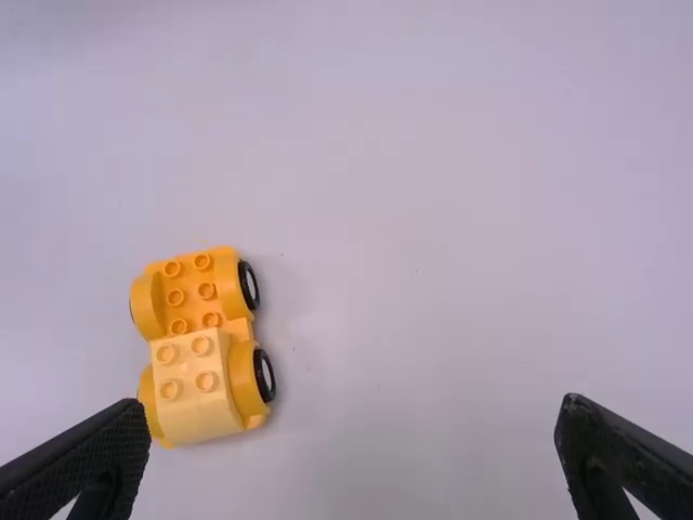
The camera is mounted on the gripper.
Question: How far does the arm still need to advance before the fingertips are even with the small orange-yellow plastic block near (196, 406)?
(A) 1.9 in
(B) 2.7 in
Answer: B

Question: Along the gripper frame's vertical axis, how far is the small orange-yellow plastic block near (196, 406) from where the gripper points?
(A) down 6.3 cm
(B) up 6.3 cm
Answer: A

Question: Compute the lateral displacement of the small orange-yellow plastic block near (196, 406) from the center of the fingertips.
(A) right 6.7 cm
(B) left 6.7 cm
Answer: B

